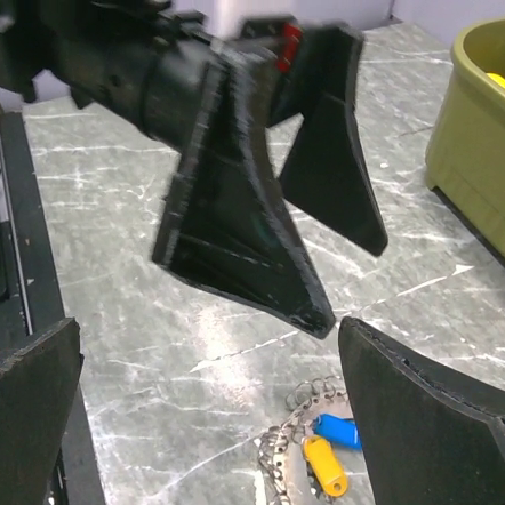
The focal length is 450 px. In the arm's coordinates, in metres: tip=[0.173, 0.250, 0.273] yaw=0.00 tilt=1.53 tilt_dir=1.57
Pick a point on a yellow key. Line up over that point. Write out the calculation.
Yellow key: pixel (321, 457)
Where the gripper would land: (226, 497)
Offset right in the image ≈ 0.078 m
Offset up in the image ≈ 0.027 m
Image right, in the arm's axes = (cos(yaw), sin(yaw)) = (cos(0.00), sin(0.00)) = (1.000, 0.000)
Image up, in the arm's axes = (-sin(yaw), cos(yaw)) = (0.000, 1.000)
Move = offset right · image right + offset up · image up = 0.078 · (1.000, 0.000) + 0.027 · (0.000, 1.000) = (0.078, 0.027) m
Goal = tip + move = (0.173, 0.250) + (0.078, 0.027) = (0.251, 0.277) m
Length of the move = √(0.078² + 0.027²) = 0.083 m
Already lined up (within 0.02 m)? 0.083 ≥ 0.02, so no
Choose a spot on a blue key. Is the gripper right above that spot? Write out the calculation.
Blue key: pixel (338, 431)
Where the gripper would land: (226, 497)
Offset right in the image ≈ 0.095 m
Offset up in the image ≈ 0.049 m
Image right, in the arm's axes = (cos(yaw), sin(yaw)) = (cos(0.00), sin(0.00)) = (1.000, 0.000)
Image up, in the arm's axes = (-sin(yaw), cos(yaw)) = (0.000, 1.000)
Move = offset right · image right + offset up · image up = 0.095 · (1.000, 0.000) + 0.049 · (0.000, 1.000) = (0.095, 0.049) m
Goal = tip + move = (0.173, 0.250) + (0.095, 0.049) = (0.268, 0.299) m
Length of the move = √(0.095² + 0.049²) = 0.107 m
Lined up (within 0.02 m)? 0.107 ≥ 0.02, so no
